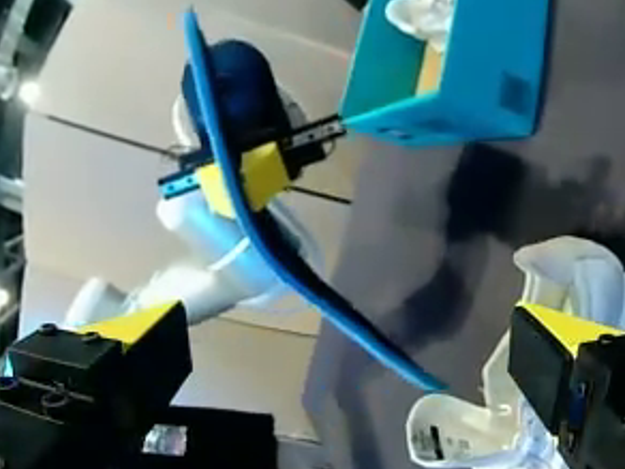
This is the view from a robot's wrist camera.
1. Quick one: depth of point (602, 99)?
373 mm or so.
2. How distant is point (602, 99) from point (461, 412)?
Looks like 329 mm.
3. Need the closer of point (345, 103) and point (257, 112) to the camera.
Point (257, 112) is closer.
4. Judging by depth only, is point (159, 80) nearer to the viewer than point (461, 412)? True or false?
false
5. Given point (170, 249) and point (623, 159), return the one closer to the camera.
Going with point (623, 159).
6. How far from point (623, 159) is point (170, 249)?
Around 1811 mm.
